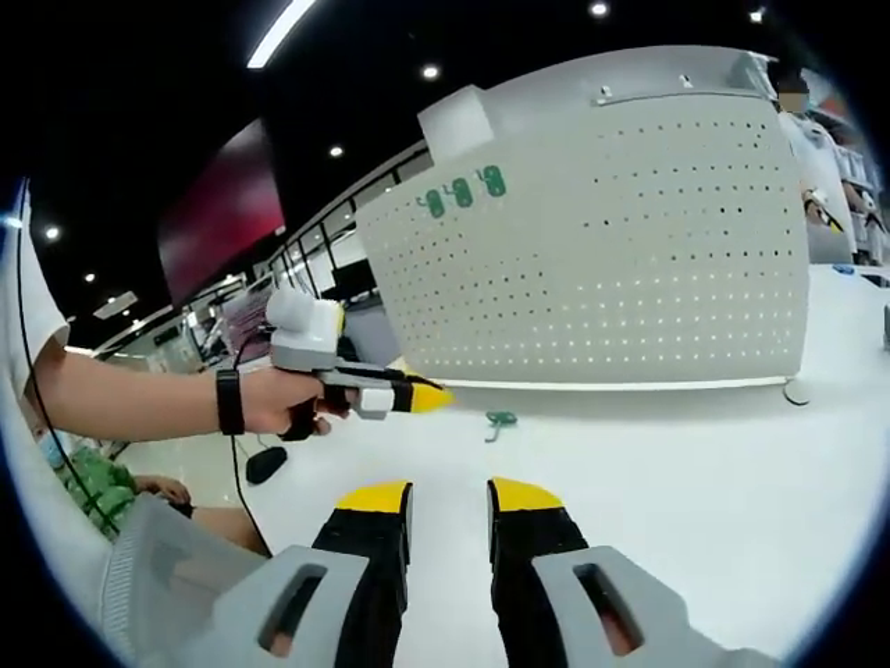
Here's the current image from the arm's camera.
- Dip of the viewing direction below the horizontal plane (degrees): 16
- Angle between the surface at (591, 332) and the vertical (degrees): 0
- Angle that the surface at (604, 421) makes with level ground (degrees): 0
